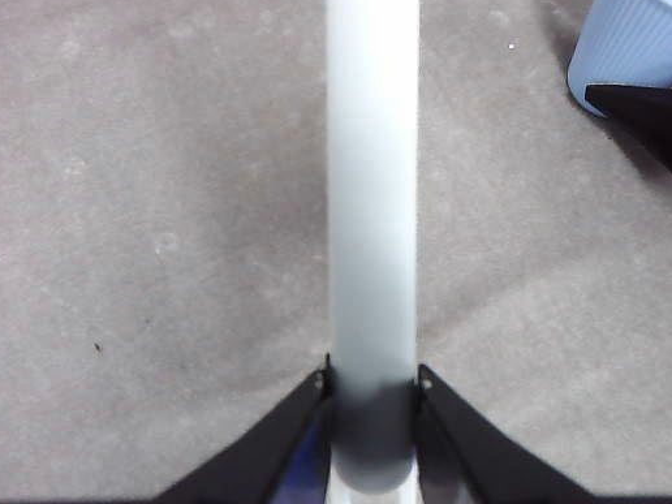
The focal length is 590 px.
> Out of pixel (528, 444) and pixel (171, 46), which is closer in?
Pixel (528, 444)
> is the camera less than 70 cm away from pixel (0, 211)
Yep
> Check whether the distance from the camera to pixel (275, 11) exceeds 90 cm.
Nope
